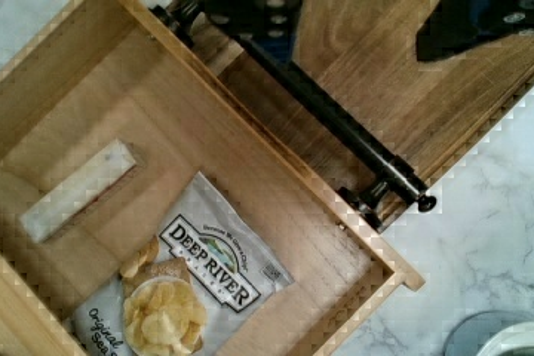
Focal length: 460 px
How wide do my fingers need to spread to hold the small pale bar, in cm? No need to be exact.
roughly 3 centimeters

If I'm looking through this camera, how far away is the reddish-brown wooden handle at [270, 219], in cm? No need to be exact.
I can't tell, because I don't see any reddish-brown wooden handle.

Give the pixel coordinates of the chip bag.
[196, 282]

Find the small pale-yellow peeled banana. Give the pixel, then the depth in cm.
I don't see the small pale-yellow peeled banana anywhere in the frame.

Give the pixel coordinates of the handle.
[337, 129]

